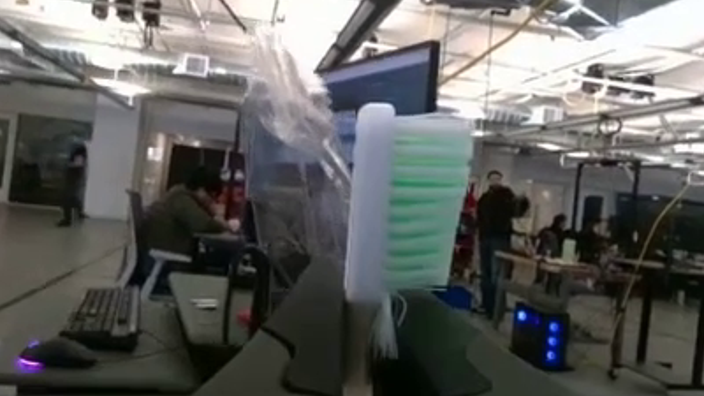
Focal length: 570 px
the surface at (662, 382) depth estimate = 468.4 cm.
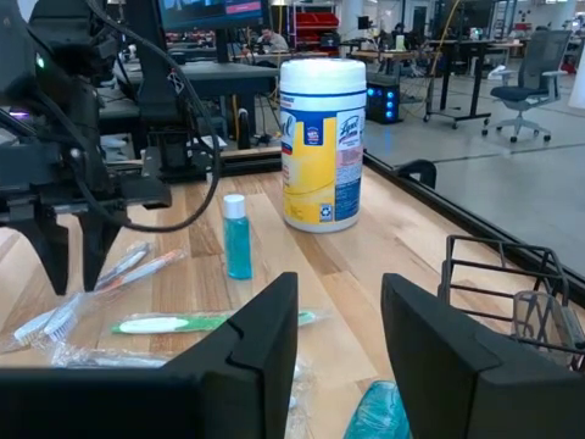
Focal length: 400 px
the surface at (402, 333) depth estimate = 8.6 cm.
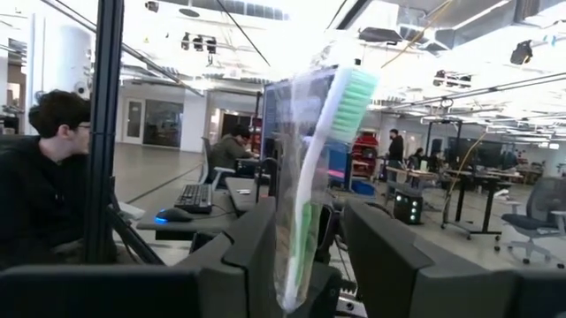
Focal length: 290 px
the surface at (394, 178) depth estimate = 586.7 cm.
